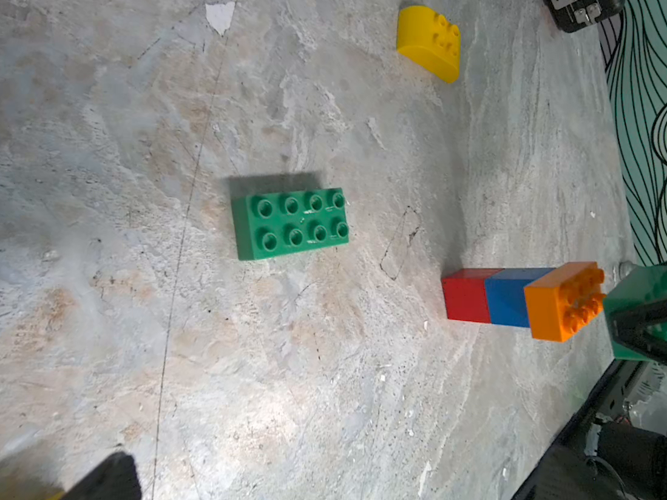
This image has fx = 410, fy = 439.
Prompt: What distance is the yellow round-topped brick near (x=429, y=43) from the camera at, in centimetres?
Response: I'd say 30.1 cm.

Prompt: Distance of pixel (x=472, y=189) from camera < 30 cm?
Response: no

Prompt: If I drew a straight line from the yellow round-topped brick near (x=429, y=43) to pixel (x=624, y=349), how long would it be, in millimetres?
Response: Straight line: 228 mm.

